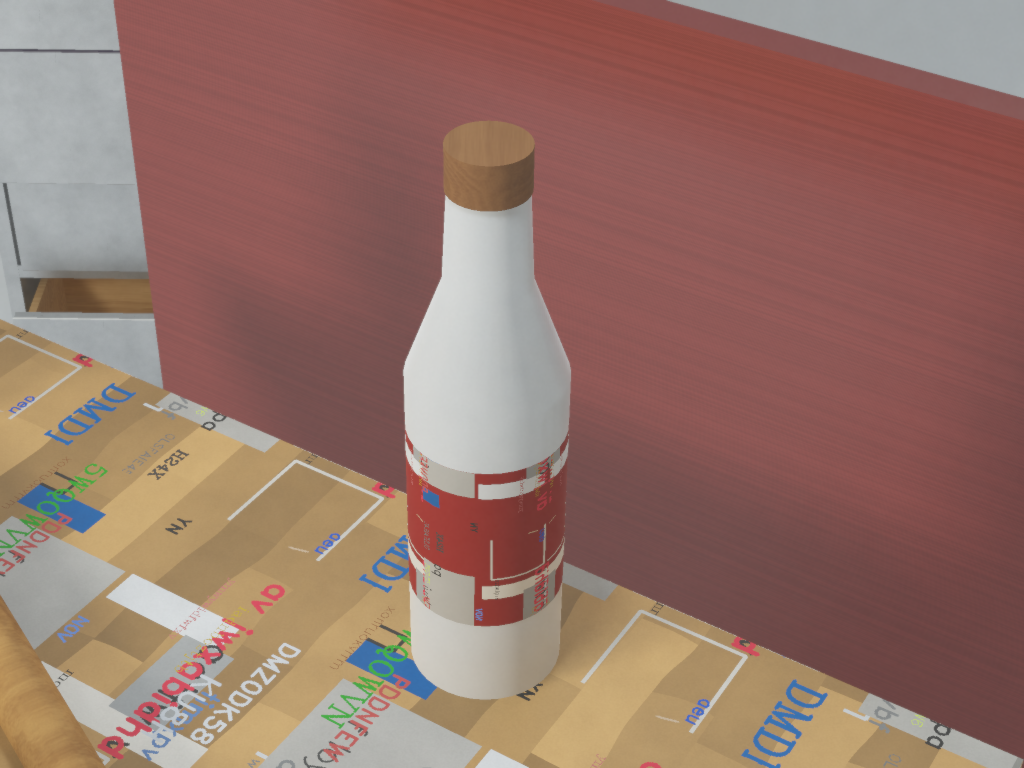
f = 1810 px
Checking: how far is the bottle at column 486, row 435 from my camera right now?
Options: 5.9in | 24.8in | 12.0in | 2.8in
24.8in
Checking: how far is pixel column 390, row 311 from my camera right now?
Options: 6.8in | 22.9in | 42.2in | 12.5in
42.2in
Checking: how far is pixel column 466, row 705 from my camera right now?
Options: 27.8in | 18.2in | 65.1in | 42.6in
27.8in
